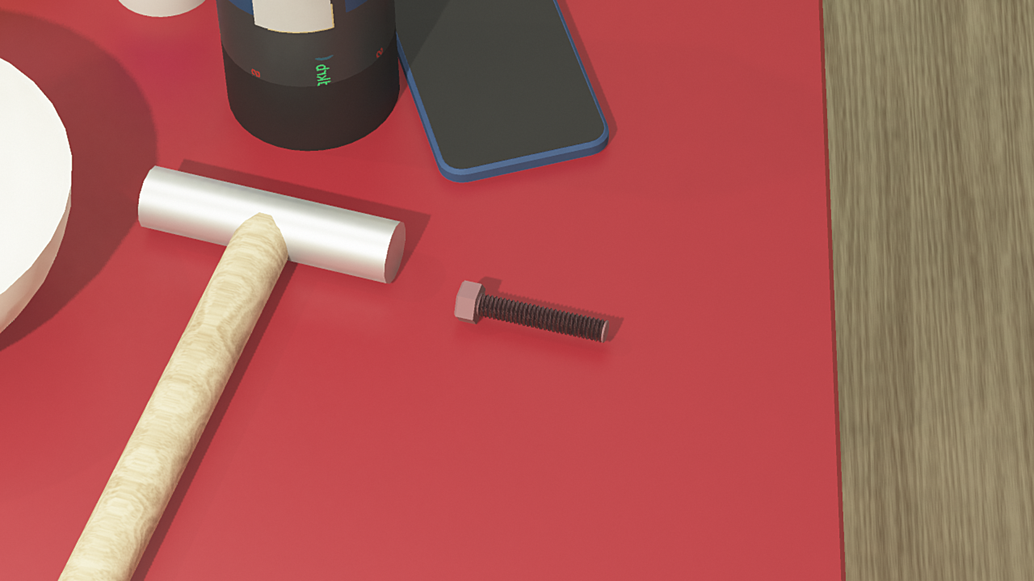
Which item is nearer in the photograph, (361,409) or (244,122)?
(361,409)

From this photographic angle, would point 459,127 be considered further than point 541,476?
Yes

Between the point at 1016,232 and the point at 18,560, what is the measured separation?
147.4 cm

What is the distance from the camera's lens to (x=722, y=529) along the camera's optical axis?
4.568ft

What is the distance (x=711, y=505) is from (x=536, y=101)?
0.746 ft

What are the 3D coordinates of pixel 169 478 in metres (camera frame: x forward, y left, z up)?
(1.392, 0.137, -0.074)

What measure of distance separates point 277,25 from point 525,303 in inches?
6.17

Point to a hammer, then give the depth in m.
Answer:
(215, 336), 1.431 m

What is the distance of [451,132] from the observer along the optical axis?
1.526 m

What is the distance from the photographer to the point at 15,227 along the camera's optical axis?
148.3cm

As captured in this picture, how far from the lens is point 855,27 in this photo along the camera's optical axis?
2.888 meters

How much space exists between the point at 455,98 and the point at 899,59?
1369mm

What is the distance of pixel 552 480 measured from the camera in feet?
4.627

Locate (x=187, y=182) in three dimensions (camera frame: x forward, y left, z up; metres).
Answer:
(1.485, 0.138, 0.045)

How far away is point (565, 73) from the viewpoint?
1.548m

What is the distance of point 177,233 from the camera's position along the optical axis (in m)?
1.491

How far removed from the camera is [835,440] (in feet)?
4.661
